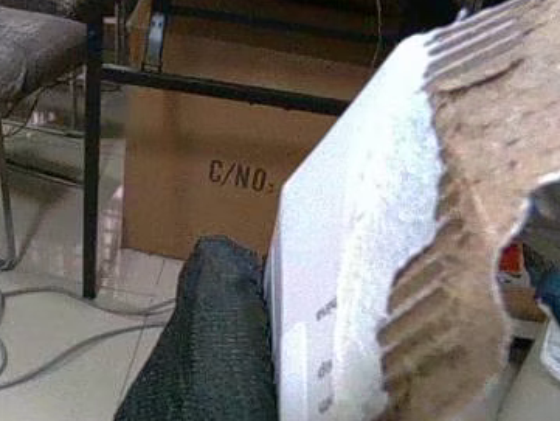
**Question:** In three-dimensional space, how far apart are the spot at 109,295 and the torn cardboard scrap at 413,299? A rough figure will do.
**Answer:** About 1.22m apart.

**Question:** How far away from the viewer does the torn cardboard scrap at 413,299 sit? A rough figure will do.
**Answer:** Maybe 0.06m.

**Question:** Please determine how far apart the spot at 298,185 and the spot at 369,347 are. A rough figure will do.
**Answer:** Around 0.02m.

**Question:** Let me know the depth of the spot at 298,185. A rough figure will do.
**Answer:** It's roughly 0.07m from the lens.

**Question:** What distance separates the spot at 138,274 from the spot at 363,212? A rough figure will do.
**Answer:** Somewhere around 1.26m.

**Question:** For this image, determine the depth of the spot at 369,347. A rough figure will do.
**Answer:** Roughly 0.06m.

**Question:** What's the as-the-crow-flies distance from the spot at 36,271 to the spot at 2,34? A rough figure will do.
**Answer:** 0.47m

